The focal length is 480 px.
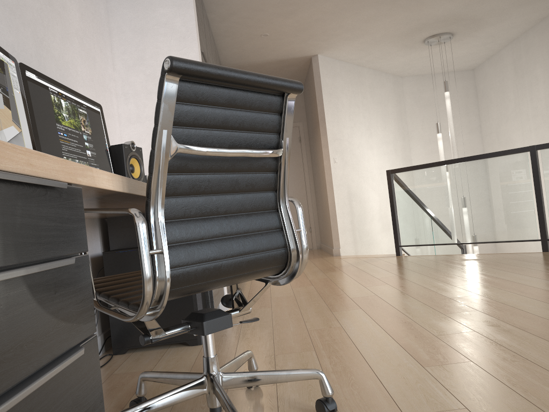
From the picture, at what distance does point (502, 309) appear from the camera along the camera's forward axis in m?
2.46

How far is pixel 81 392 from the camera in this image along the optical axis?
0.80 metres

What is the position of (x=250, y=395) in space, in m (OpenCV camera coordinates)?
(-0.08, 0.66, 1.65)

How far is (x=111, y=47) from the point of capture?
3.31 m

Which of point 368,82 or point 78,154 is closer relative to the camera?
point 78,154

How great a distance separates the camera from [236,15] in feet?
16.0

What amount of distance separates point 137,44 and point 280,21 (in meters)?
2.26

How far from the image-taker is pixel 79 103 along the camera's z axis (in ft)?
7.22

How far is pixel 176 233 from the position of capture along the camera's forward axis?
3.87 ft

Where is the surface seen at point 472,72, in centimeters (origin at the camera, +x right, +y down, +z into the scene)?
(333, -224, 800)

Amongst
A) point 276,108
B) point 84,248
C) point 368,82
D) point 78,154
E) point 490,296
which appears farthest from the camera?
point 368,82

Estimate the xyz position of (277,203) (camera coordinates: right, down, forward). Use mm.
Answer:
(9, -9, 1456)

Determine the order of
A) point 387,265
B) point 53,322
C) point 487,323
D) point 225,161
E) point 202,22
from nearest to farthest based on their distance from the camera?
point 53,322
point 225,161
point 487,323
point 202,22
point 387,265

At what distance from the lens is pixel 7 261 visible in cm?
62

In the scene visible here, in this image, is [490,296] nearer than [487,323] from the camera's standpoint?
No

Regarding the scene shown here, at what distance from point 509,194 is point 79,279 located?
4.62 m

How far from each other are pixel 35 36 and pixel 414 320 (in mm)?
2262

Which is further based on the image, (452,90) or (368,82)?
(452,90)

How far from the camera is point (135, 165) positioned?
8.56 feet

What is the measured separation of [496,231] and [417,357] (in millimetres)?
3345

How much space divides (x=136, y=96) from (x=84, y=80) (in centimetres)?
61

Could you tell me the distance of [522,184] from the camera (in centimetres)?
455

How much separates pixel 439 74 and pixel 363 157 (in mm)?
2373
